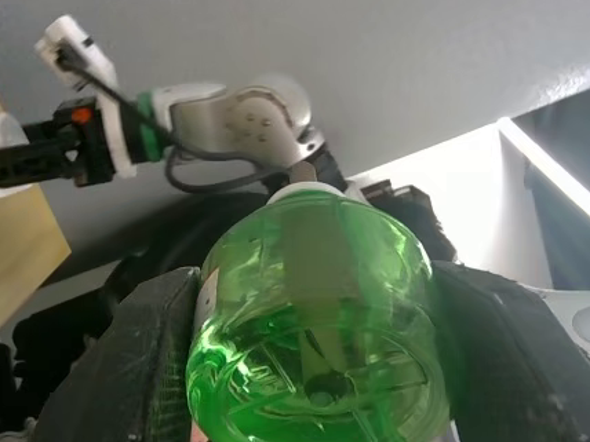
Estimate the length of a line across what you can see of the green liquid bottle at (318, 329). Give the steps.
Physical size ≈ 3.5 cm
Edge pixels: (191, 345), (432, 315)
Size in pixels = √((432 − 191)² + (345 − 315)²) = 243 px
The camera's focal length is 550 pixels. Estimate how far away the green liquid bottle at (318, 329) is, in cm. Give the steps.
Distance from the camera = focal length × physical size / size in pixels = 550 × 3.5 / 243 = 7.9 cm
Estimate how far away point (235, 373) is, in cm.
8.1
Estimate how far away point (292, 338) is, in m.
0.078
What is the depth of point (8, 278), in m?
0.424
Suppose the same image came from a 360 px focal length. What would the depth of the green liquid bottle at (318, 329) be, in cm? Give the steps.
Distance from the camera = focal length × physical size / size in pixels = 360 × 3.5 / 243 = 5.2 cm
